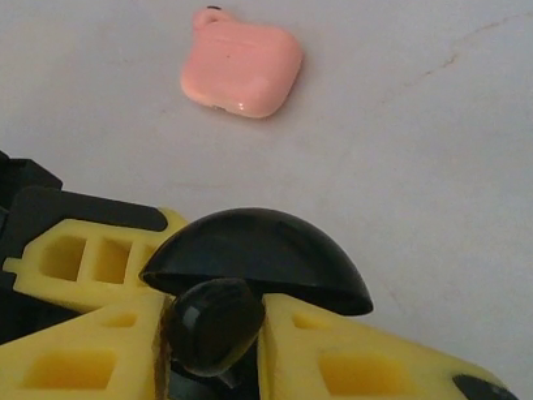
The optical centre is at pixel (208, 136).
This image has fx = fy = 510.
Prompt: Give the position of the dark earbud in the camera frame (x right, y down, z forward), in meters.
Response: [0.000, 0.028, 0.078]

Prompt: Relative to the camera, what is the 3D location of the lid? Give three values in meters along the axes x right, y down, z forward.
Response: [0.009, 0.023, 0.095]

